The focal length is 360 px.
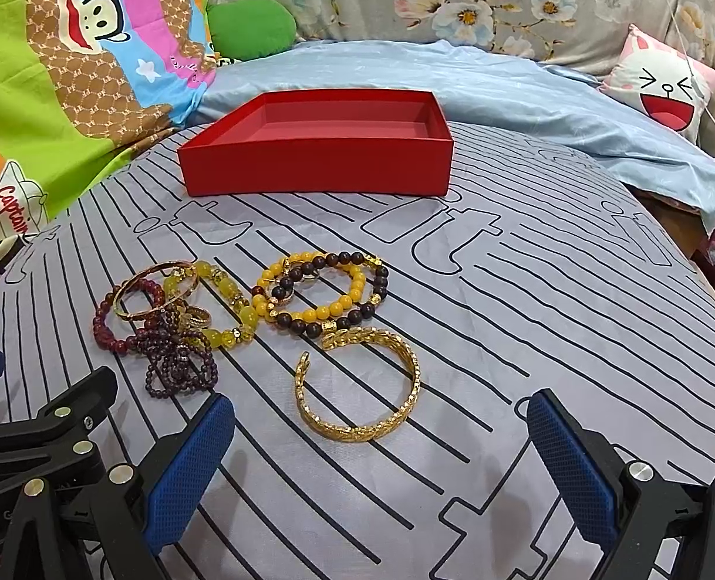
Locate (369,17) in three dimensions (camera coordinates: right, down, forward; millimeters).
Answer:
(26, -991, 1052)

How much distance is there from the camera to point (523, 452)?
132mm

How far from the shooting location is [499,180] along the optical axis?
12.83 inches

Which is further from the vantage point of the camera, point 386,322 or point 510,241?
point 510,241

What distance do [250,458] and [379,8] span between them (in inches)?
55.02

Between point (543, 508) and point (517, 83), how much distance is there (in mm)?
873

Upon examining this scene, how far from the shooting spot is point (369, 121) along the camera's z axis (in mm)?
467

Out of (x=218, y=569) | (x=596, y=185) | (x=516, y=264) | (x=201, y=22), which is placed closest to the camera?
(x=218, y=569)

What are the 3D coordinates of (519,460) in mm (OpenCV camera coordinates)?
(67, 71, 129)

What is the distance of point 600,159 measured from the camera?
1.697ft

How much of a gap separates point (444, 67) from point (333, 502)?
0.943 meters

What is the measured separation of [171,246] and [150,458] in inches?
8.44

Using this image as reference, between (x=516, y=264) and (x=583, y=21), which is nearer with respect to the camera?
(x=516, y=264)

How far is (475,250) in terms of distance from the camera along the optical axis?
23.9 cm

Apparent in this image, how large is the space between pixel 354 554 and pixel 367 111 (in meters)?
0.496

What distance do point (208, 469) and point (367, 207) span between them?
22.9 centimetres

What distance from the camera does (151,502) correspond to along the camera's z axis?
59 millimetres

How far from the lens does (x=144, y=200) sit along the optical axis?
32.3 cm

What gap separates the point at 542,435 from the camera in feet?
0.319

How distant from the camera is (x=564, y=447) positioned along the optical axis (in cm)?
8.1

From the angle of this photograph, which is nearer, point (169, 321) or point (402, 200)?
point (169, 321)

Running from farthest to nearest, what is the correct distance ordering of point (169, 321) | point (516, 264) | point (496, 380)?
point (516, 264)
point (169, 321)
point (496, 380)

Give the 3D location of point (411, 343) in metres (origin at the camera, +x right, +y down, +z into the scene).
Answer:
(0.027, 0.027, 0.181)
